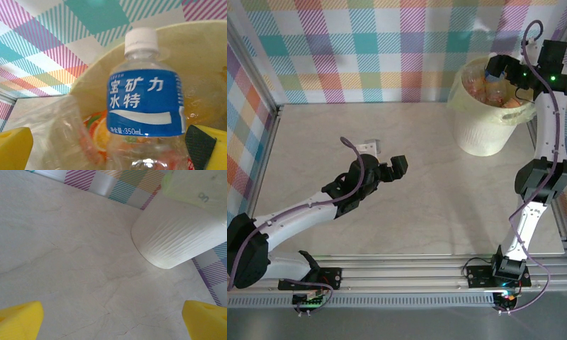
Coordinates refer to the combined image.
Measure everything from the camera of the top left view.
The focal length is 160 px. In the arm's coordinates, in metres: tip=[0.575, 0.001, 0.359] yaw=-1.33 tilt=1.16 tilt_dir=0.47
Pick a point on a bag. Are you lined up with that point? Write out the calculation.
Bag: at (203, 52)
Going straight down, the gripper lands at: (137, 149)
Error right in the image ~ 0.084 m
Error up in the image ~ 0.102 m
Image right, in the arm's axes = (cos(yaw), sin(yaw)) = (cos(-1.33), sin(-1.33)) = (0.238, -0.971)
Image up, in the arm's axes = (-sin(yaw), cos(yaw)) = (0.971, 0.238)
Move = error right * image right + error up * image up = 0.084 * (0.238, -0.971) + 0.102 * (0.971, 0.238) = (0.119, -0.057) m
Target = tip + move = (0.575, 0.001) + (0.119, -0.057) = (0.694, -0.056) m
Distance to move = sqrt(0.119**2 + (-0.057)**2) = 0.132 m
Lined up (within 0.02 m)? 0.132 >= 0.02, so no
